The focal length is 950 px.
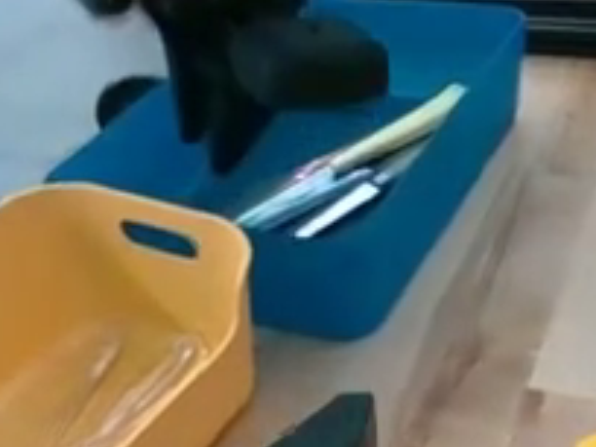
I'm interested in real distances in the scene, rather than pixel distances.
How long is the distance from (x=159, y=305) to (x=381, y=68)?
0.16 metres

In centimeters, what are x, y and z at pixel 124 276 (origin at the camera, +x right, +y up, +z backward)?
(-8.2, -2.6, -47.9)

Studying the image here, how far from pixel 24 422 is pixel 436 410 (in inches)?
7.46

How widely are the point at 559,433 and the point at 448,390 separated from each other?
0.184ft

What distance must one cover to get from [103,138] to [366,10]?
0.675 feet

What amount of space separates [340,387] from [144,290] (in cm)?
11.0

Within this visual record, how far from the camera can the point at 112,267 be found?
18.84 inches

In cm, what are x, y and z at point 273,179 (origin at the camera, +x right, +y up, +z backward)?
(-1.3, 2.6, -59.8)

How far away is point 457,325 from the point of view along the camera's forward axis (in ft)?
1.48

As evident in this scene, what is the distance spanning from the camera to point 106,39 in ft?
10.09

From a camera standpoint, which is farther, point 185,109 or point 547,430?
point 185,109

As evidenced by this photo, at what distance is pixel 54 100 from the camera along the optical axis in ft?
9.13

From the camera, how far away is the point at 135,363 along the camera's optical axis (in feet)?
1.53

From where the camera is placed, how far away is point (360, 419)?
0.317ft

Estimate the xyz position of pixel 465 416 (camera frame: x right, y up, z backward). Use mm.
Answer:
(73, -84, -403)

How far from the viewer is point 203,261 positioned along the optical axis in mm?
436

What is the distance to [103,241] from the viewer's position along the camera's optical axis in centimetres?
47.2

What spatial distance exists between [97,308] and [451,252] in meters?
0.18

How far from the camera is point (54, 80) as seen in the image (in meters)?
2.90

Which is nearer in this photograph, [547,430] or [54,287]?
[547,430]
